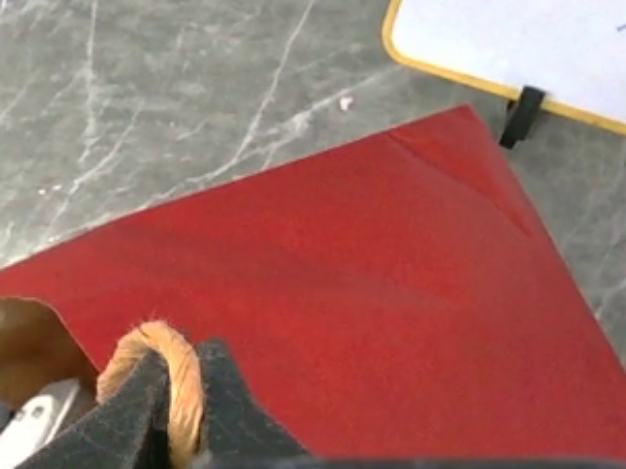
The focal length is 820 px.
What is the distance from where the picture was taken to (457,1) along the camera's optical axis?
0.505 metres

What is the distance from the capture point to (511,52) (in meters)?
0.502

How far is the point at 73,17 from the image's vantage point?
57.1 cm

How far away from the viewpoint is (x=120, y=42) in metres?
0.563

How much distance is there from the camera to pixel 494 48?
50.4 centimetres

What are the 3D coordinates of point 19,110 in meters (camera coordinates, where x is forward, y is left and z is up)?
(0.547, 0.204, 0.086)

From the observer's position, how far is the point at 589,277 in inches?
19.51

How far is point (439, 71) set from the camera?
513 millimetres

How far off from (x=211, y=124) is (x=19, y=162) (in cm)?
13.3

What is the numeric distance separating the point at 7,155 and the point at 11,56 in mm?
79

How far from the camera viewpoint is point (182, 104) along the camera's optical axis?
1.784 ft

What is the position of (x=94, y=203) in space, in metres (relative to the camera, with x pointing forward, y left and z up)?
(0.521, 0.144, 0.020)

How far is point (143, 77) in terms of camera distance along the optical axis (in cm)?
55.2

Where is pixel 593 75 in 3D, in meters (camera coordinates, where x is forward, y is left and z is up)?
(0.495, -0.162, 0.093)
